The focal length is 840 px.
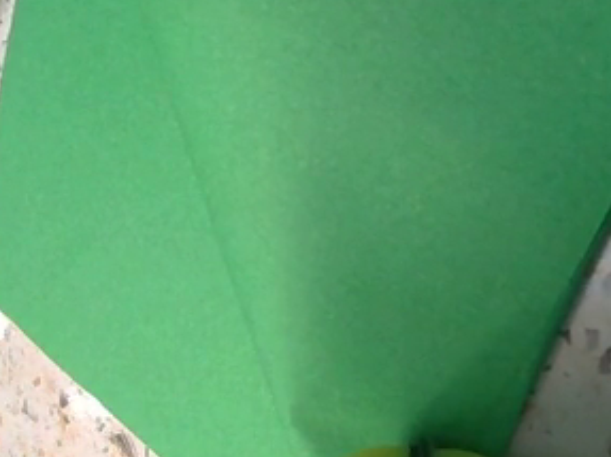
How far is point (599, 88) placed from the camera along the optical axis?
7.3 cm

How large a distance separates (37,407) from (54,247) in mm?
29

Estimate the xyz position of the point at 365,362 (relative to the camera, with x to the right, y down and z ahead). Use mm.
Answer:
(7, 15, 96)

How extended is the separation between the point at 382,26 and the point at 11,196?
81 millimetres

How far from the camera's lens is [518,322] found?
84 millimetres

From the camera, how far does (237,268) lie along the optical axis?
0.106m

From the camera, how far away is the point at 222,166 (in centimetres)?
10.2

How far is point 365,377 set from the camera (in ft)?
0.316

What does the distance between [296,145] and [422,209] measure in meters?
0.016

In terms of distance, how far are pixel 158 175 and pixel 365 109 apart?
4.0cm

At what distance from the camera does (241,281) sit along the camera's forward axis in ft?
0.346

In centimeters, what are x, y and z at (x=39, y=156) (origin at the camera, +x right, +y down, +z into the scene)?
(-4.1, -1.1, 13.4)

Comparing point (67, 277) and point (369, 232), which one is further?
point (67, 277)

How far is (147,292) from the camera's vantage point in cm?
12.2

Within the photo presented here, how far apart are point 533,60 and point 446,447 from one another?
44 mm

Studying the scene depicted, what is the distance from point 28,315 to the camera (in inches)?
5.62

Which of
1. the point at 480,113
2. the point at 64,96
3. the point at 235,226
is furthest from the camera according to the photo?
the point at 64,96

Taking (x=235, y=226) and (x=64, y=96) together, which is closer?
(x=235, y=226)

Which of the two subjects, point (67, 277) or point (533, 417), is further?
point (67, 277)

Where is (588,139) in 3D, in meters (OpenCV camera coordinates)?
(0.027, -0.008, 0.075)

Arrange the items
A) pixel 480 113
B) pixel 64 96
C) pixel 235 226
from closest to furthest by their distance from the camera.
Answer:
1. pixel 480 113
2. pixel 235 226
3. pixel 64 96

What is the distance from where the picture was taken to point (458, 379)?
0.089 m

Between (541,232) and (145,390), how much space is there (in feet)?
0.224
